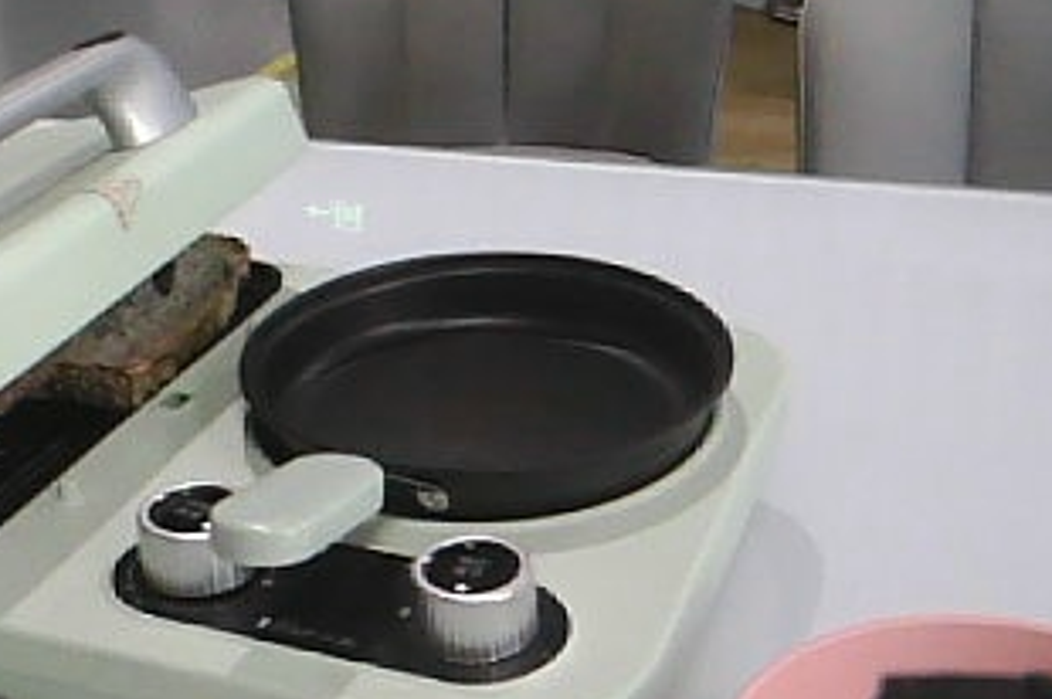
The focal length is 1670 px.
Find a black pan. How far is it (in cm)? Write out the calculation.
Position in the image: (514, 388)
Endpoints: (242, 386), (724, 386)
Size in the image = 724 - 242 = 482 px
Real size ≈ 15.6 cm
Distance = focal length * real size / size in the image = 1670 * 15.6 / 482 = 54.0 cm
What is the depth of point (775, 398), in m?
0.557
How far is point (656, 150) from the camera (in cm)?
180.0
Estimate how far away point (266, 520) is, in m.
0.421
